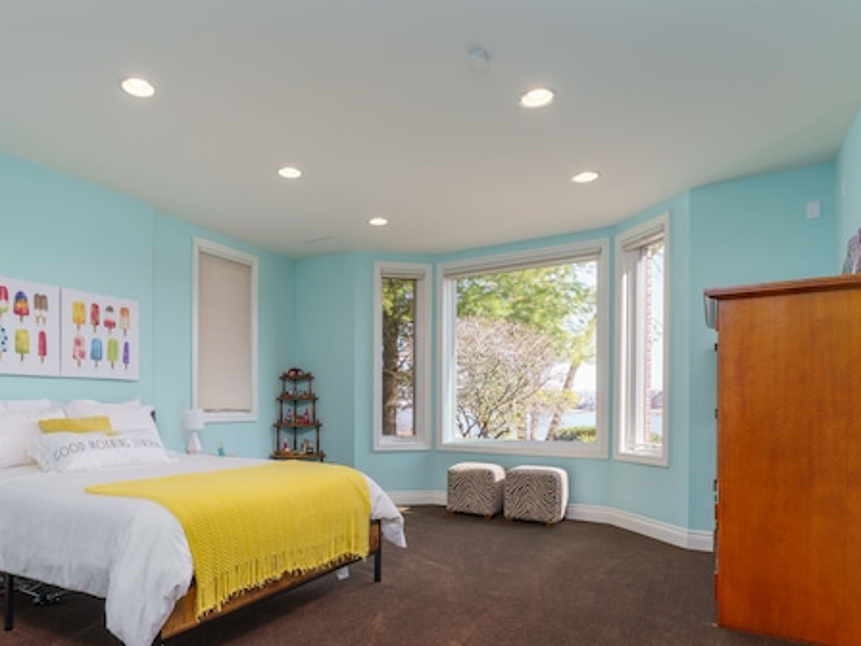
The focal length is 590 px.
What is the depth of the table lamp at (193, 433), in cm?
467.6
